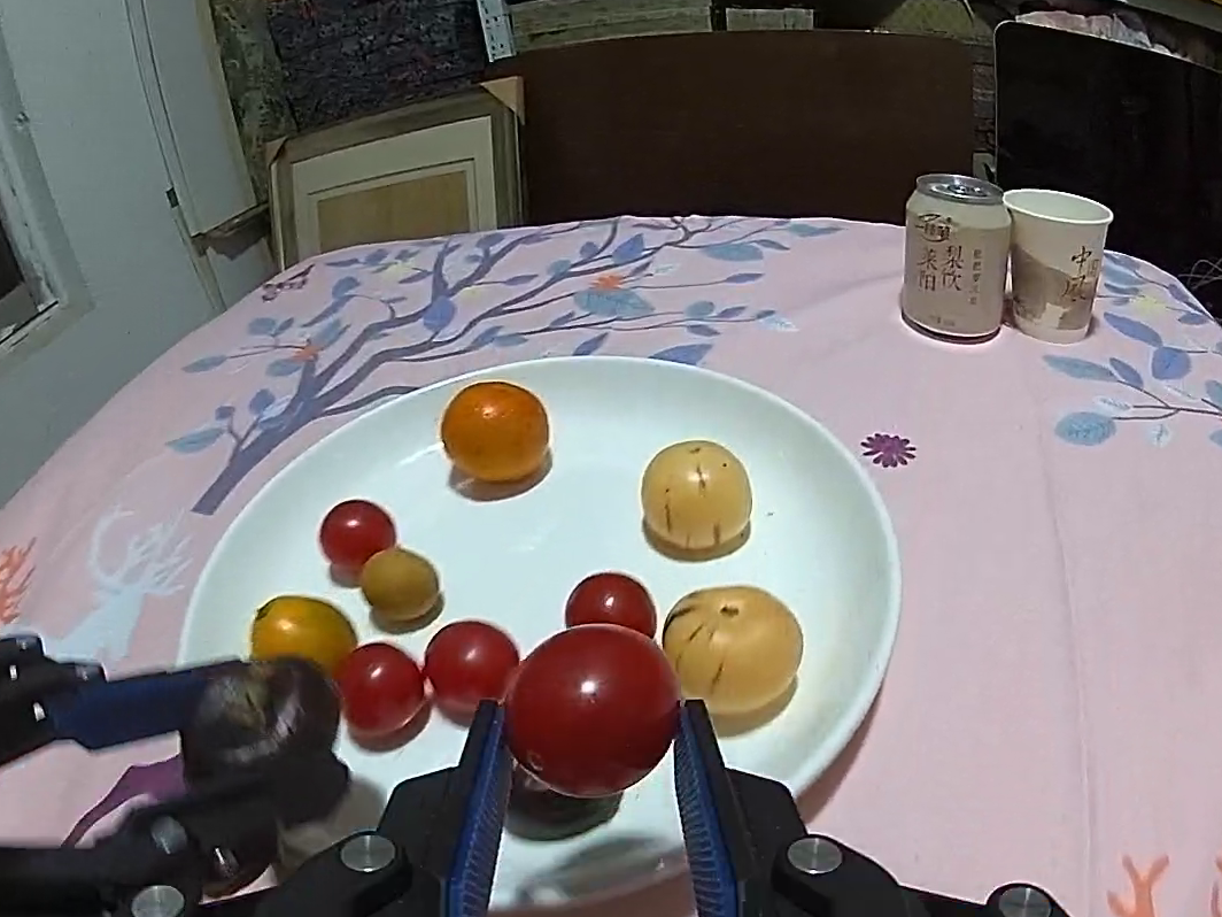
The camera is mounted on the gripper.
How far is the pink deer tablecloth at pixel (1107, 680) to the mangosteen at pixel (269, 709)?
About 0.256 meters.
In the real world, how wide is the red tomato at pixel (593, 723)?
About 0.029 meters.
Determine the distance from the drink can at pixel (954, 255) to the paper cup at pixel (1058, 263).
About 0.069 meters.
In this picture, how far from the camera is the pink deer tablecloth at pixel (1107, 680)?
About 0.194 meters.
